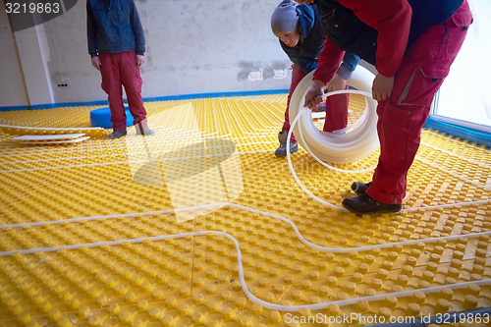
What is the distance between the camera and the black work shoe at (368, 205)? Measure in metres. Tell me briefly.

Somewhere near 1.75 m.

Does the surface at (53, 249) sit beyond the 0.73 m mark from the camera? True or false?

true

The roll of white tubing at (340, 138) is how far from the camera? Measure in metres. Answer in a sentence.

I'd estimate 2.48 m.

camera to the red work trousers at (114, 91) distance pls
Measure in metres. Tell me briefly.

Looks like 3.56 m.

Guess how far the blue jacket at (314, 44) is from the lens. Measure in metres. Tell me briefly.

About 2.35 m.

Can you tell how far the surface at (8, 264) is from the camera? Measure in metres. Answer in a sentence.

It's roughly 1.52 m from the lens.

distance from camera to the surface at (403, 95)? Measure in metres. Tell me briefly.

Maybe 1.55 m.

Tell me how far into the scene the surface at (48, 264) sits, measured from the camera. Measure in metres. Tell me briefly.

Approximately 1.50 m.

